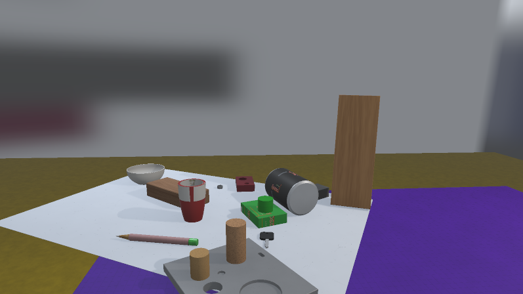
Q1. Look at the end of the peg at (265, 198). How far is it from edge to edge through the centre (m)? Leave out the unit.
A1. 0.030

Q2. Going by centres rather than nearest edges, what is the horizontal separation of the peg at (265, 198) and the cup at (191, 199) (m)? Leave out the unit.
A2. 0.142

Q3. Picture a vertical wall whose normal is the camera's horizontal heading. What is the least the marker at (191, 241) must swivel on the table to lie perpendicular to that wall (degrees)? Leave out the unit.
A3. 83

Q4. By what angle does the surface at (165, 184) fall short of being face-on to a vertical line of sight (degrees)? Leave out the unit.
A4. 1

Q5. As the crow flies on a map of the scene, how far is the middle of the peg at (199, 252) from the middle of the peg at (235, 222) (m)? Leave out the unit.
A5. 0.062

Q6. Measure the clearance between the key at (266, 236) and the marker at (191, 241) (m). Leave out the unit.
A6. 0.104

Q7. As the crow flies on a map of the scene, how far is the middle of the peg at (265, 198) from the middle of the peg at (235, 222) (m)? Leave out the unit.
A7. 0.172

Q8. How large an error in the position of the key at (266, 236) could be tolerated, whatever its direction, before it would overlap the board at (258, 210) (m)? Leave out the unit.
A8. 0.022

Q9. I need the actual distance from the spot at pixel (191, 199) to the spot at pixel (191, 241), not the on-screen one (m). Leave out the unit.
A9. 0.095

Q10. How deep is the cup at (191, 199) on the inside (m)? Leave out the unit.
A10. 0.072

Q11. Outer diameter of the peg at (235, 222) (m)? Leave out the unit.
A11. 0.029

